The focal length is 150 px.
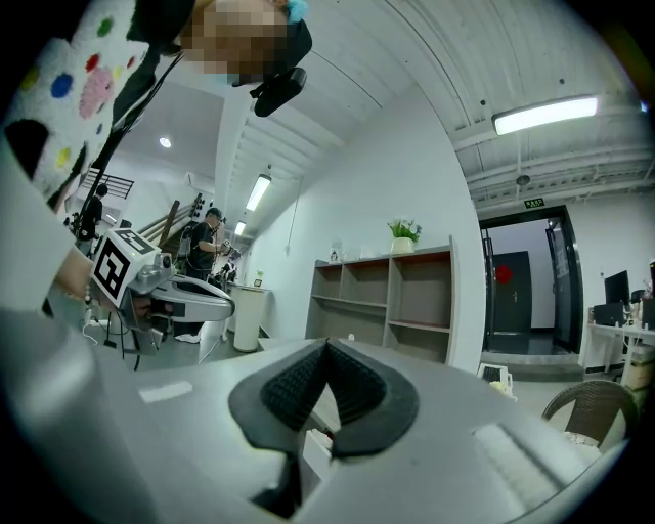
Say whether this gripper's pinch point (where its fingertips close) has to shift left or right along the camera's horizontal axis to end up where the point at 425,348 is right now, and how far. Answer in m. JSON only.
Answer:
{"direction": "right", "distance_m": 0.425}

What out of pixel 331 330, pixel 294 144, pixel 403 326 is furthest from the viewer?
pixel 294 144

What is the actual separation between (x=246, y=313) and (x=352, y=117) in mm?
2471

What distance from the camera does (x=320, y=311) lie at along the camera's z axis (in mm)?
1114

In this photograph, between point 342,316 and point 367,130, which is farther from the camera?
point 367,130

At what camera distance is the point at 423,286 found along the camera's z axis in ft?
2.025

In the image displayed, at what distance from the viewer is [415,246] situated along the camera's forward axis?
697mm

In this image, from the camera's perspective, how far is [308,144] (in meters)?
1.783

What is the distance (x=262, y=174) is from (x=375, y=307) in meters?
2.223

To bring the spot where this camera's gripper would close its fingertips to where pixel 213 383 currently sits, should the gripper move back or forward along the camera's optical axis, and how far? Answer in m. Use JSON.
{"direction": "back", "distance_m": 0.064}

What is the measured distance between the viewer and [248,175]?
2.404 metres

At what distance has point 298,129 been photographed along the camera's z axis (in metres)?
1.571

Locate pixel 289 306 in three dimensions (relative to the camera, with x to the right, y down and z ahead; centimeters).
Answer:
(-41.3, 52.0, 165.8)

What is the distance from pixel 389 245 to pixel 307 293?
877mm

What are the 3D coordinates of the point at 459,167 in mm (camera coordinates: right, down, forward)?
(659, -460, 557)

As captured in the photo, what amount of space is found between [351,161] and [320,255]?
0.953 metres

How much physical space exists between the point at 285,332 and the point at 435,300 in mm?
1533

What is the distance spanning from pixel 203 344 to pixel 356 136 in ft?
9.248

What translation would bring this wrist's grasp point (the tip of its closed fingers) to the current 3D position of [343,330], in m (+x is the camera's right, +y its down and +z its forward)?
(0.117, 0.397, 0.829)

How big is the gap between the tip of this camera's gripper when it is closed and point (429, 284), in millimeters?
673

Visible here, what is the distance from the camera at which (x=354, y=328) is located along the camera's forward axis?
87.1 centimetres

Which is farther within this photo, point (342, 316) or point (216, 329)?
point (216, 329)

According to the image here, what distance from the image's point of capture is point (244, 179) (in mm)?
2504

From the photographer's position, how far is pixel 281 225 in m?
2.510

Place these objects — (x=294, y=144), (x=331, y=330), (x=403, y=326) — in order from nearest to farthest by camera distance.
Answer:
(x=403, y=326) → (x=331, y=330) → (x=294, y=144)

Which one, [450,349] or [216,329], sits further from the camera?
[216,329]

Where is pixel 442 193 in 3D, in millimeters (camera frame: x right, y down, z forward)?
(572, -325, 620)
